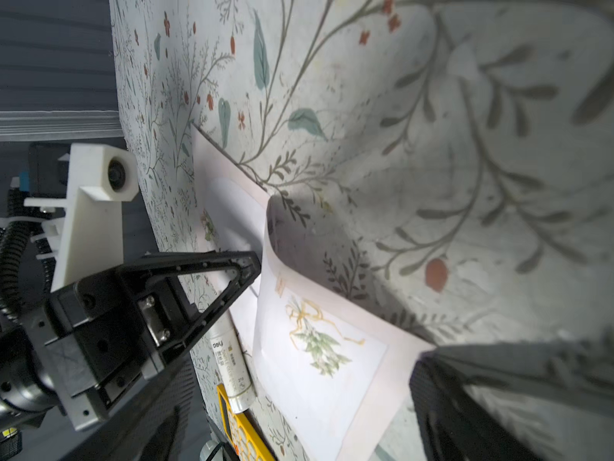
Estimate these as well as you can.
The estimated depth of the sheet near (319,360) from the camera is 14cm.
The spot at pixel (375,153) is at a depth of 9cm.
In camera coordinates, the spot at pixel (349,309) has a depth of 12cm.
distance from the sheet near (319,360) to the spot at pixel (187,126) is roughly 22cm
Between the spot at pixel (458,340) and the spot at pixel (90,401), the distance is 16cm.
